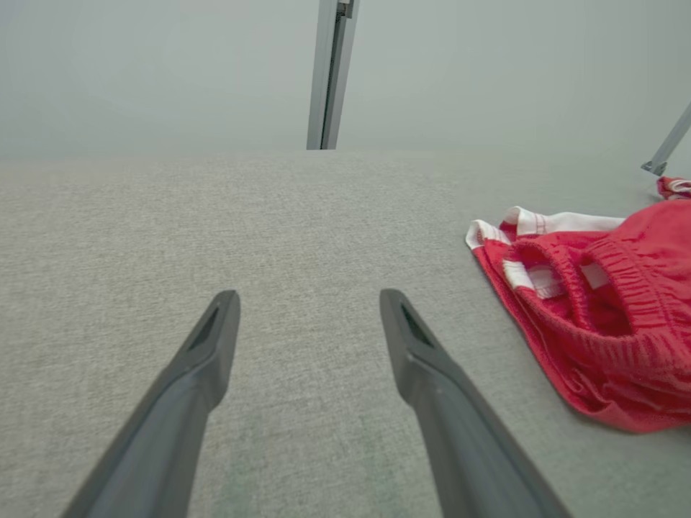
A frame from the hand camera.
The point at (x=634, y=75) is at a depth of 0.852 meters.
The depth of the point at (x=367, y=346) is 0.175 meters.
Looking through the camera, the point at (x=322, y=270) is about 0.214 meters away.
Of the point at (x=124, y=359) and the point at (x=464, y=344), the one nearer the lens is the point at (x=124, y=359).
